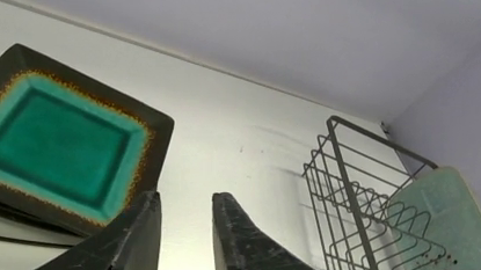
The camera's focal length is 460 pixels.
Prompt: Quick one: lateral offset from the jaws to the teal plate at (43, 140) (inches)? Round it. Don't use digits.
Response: left: six inches

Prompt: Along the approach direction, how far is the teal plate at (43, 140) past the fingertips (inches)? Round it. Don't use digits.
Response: eight inches

